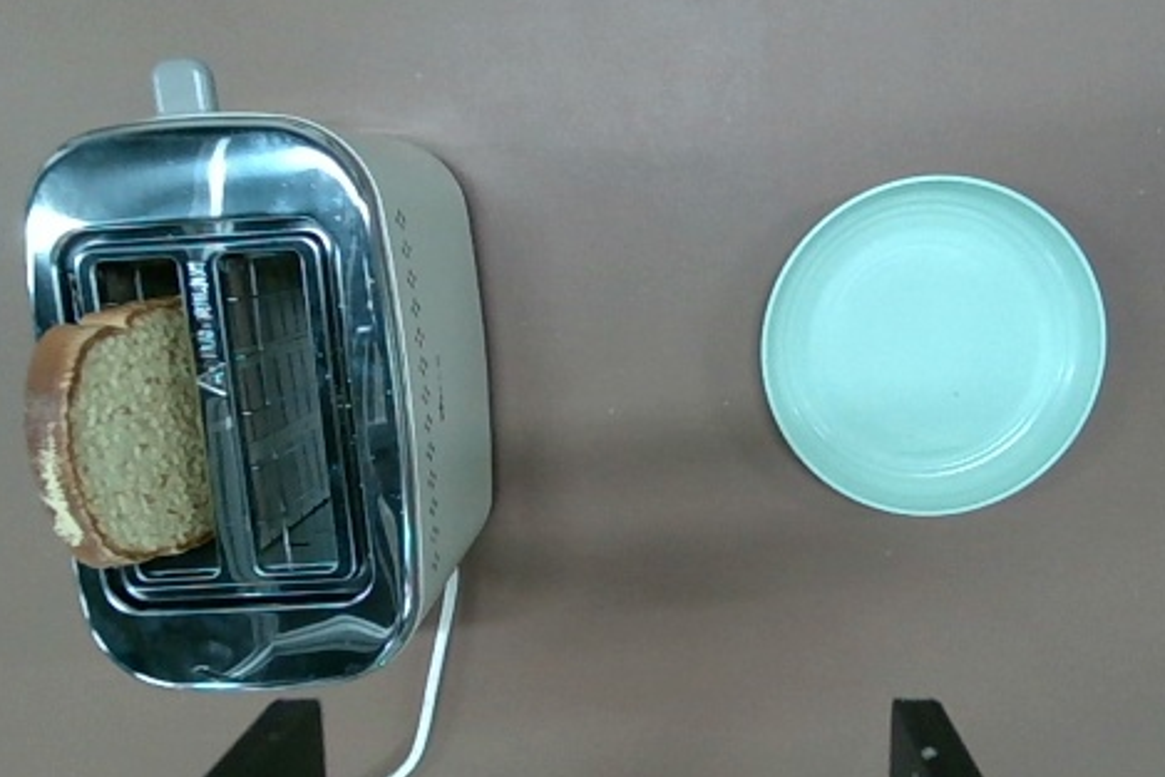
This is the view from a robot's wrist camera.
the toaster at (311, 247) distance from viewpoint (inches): 15
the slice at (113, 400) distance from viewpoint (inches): 15
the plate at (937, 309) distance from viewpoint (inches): 22
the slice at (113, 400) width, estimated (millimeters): 71
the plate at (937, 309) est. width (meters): 0.20
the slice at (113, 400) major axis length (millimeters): 101
